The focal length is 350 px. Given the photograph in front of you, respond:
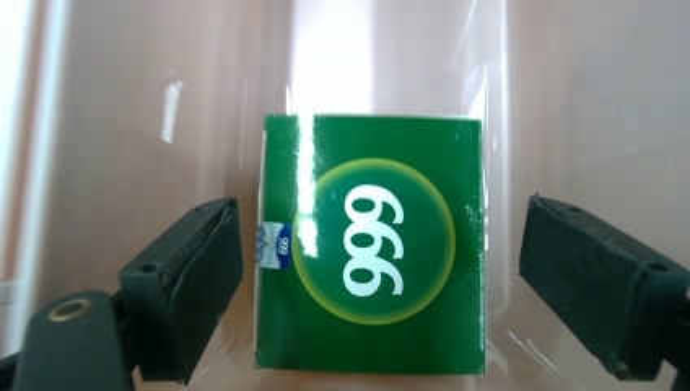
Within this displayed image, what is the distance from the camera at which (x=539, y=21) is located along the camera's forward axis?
0.215 meters

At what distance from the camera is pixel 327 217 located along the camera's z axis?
0.121m

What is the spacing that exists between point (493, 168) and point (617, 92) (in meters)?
0.089

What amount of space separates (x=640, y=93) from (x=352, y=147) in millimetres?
201

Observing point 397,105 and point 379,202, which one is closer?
point 379,202

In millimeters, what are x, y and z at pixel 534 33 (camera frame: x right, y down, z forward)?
(116, -99, 215)

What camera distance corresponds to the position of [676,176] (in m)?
0.209

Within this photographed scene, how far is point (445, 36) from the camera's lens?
21.6cm

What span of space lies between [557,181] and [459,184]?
123 millimetres

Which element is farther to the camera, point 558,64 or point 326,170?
point 558,64

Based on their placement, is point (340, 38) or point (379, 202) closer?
point (379, 202)

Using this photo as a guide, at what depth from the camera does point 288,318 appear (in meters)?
0.117

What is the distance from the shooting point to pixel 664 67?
21.2cm

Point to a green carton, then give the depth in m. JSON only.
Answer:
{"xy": [370, 251], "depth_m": 0.119}

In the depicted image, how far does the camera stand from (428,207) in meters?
0.120

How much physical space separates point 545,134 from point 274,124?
6.60 inches

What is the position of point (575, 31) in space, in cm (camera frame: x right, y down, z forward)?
(14.1, -10.0, 21.4)

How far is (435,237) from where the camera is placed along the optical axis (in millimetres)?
118
